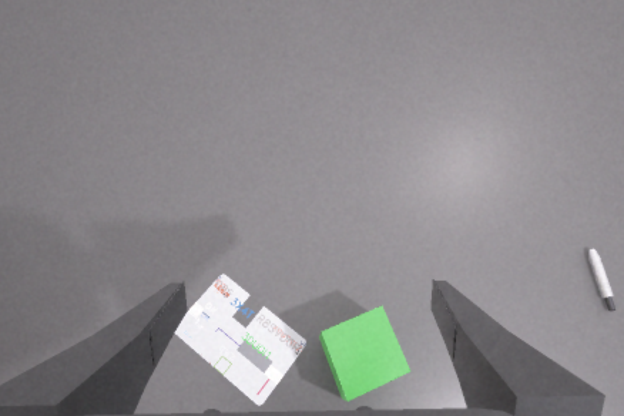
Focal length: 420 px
(1) how far to the block located at [364, 354] from the fingertips
Use a full sentence.
Solution: The block located at [364, 354] is located 11.3 cm from the end effector's fingertips.
(2) lateral delta fingertips to the plug located at [601, 278]
Use a full sentence.
Solution: The lateral move that lines the hand up with the plug located at [601, 278] is 23.3 cm right.
(3) tcp to point [476, 204] along the approach axis, how far
Use a full sentence.
Solution: Point [476, 204] lies ahead of the gripper tips, along the gripper axis, by 19.0 cm.
(4) how far forward must the claw go to be level with the plug located at [601, 278]
Use a full sentence.
Solution: The forward offset of the plug located at [601, 278] from the gripper's fingertips along the gripper's pointing direction is 14.5 cm.
(5) fingers to the card located at [241, 338] how far
Use a full sentence.
Solution: Right now, the card located at [241, 338] is 15.8 cm from the gripper tips.
